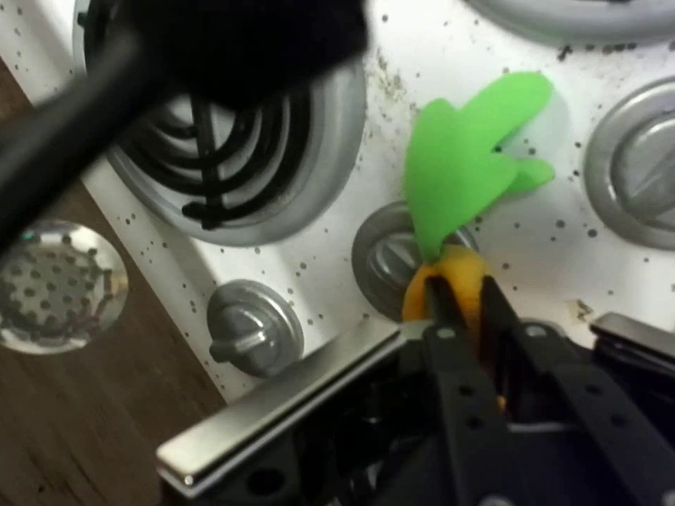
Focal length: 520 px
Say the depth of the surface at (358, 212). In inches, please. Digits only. 8.2
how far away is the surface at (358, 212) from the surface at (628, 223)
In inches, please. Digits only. 3.8
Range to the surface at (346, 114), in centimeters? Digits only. 18.6
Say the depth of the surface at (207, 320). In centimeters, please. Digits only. 26.3
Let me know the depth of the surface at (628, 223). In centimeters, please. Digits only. 15.7
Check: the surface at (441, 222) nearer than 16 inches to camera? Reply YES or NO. YES
